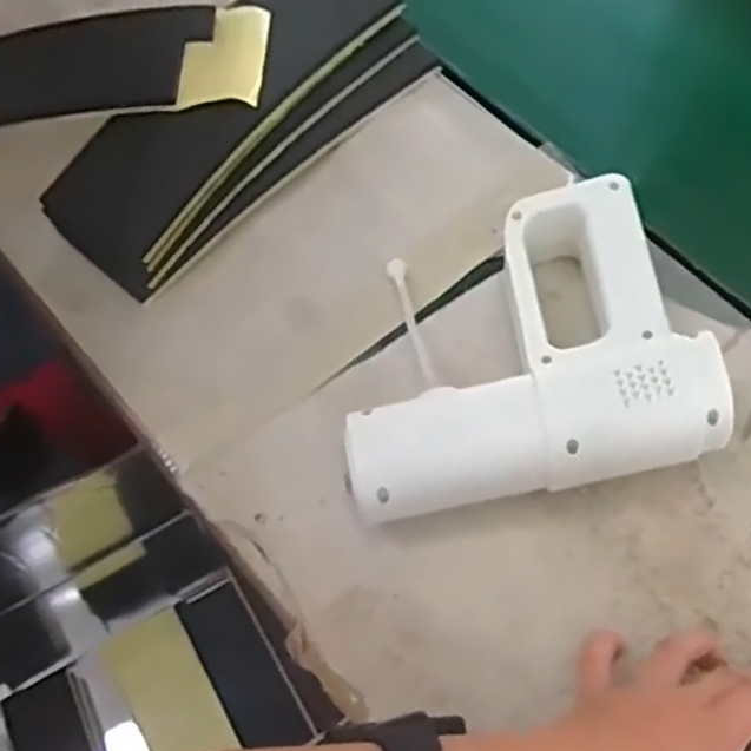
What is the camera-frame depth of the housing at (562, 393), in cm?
50.9
